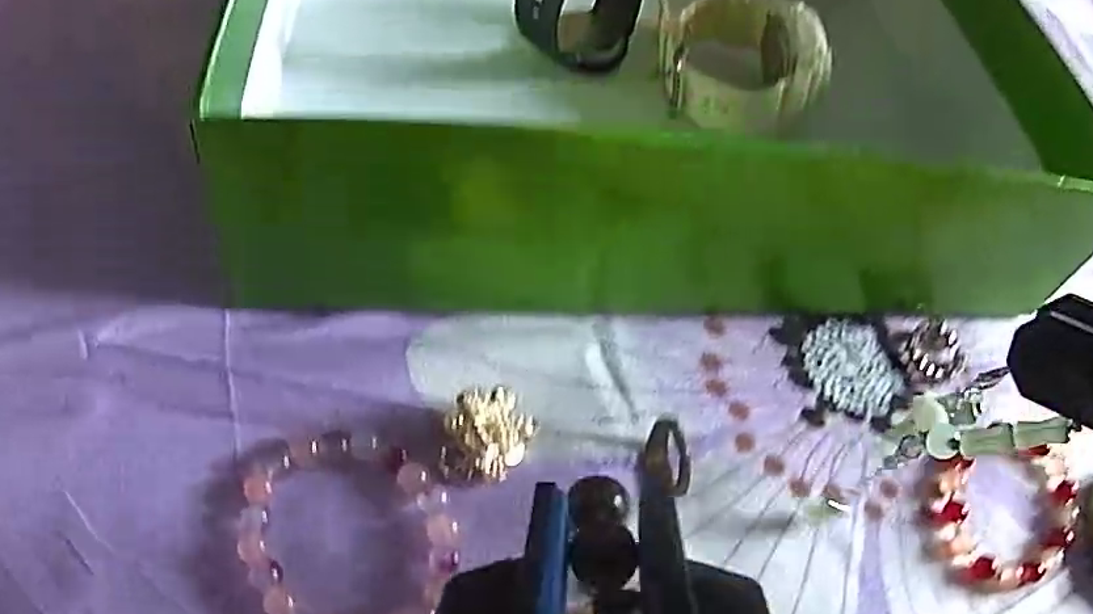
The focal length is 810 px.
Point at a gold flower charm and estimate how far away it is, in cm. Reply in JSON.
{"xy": [484, 424], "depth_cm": 19.3}
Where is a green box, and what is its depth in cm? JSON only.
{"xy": [390, 152], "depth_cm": 16.5}
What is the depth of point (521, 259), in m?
0.205
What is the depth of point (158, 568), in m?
0.164
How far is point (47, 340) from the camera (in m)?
0.186
